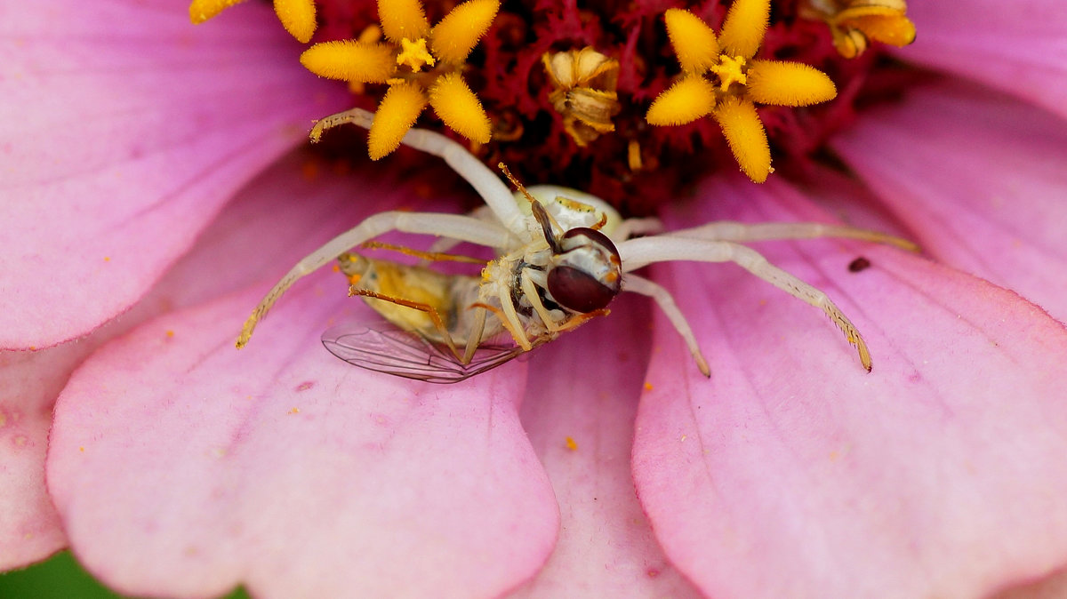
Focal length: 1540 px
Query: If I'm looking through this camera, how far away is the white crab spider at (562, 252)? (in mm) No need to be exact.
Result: about 48 millimeters
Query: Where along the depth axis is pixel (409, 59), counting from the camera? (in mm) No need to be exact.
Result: about 51 millimeters
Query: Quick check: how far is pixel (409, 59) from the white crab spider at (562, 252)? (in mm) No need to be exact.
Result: about 9 millimeters
